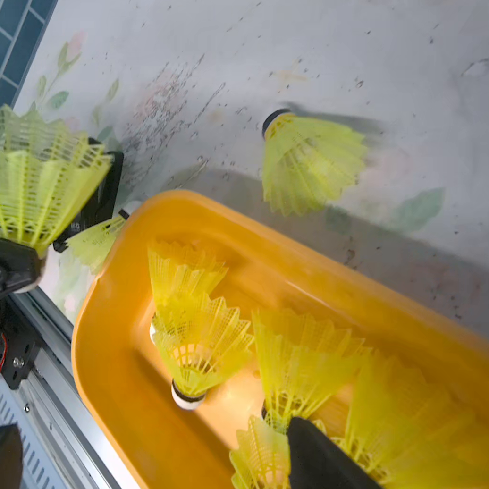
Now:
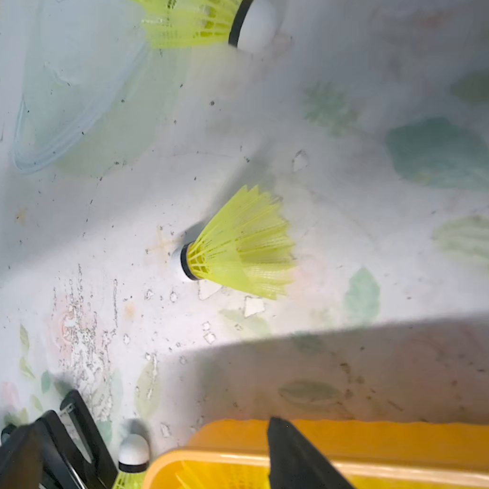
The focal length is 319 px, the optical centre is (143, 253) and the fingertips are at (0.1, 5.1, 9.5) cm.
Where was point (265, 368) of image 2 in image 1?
[285, 219]
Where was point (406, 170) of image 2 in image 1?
out of view
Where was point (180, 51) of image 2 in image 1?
out of view
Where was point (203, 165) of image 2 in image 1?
[387, 24]
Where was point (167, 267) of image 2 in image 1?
[276, 97]
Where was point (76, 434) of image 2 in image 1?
[101, 179]
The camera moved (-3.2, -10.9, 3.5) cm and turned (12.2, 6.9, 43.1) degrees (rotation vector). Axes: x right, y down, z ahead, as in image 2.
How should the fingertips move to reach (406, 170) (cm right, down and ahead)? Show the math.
Same point in image 1: out of view, so can't triangulate
Depth ~ 17.6 cm
Right of the camera ~ 14.5 cm
Down from the camera ~ -4.3 cm
Offset = (right, down, depth) - fingertips = (14.5, -4.3, 17.6) - (0.1, 5.1, 9.5) = (14.4, -9.4, 8.1) cm
Would the fingertips close on that exact spot? no
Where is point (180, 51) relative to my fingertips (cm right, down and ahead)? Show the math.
Same point in image 1: out of view, so can't triangulate
Depth ~ 24.5 cm
Right of the camera ~ 2.8 cm
Down from the camera ~ -14.5 cm
Offset = (right, down, depth) - fingertips = (2.8, -14.5, 24.5) - (0.1, 5.1, 9.5) = (2.7, -19.6, 15.0) cm
Would the fingertips close on that exact spot? no
